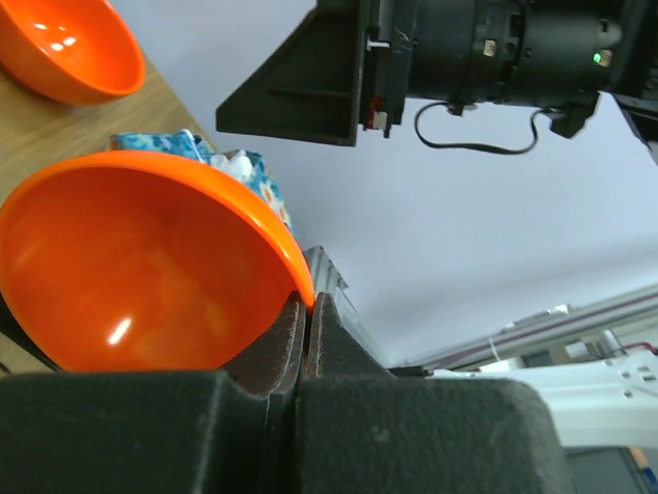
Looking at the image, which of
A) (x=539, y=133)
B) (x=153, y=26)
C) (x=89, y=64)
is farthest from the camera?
(x=539, y=133)

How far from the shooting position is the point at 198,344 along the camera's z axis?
0.177 meters

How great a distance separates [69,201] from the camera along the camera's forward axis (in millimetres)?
136

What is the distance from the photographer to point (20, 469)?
0.097 feet

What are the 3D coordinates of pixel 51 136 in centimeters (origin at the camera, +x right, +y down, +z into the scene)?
(-21.0, -8.3, 30.6)

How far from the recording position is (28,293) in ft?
0.472

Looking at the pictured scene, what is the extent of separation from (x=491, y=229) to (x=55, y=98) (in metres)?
0.531

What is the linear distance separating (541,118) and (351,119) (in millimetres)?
390

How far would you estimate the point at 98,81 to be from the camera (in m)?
0.326

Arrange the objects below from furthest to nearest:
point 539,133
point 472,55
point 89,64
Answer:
point 539,133, point 89,64, point 472,55

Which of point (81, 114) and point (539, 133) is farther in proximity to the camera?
point (539, 133)

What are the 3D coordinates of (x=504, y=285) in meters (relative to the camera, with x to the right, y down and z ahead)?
(0.281, 0.062, 0.645)

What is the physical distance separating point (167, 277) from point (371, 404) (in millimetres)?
161

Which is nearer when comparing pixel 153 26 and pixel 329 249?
pixel 153 26

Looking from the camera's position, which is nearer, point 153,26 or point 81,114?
point 81,114

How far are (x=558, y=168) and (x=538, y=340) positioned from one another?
30.2 cm

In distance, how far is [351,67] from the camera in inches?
7.76

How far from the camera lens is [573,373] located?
333 mm

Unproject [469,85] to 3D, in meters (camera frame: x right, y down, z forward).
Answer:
(0.076, -0.087, 0.219)

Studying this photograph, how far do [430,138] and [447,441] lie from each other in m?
0.524

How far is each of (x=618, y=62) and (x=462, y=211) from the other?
375mm

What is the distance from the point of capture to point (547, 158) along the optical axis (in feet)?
1.689

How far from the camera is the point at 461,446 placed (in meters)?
0.030
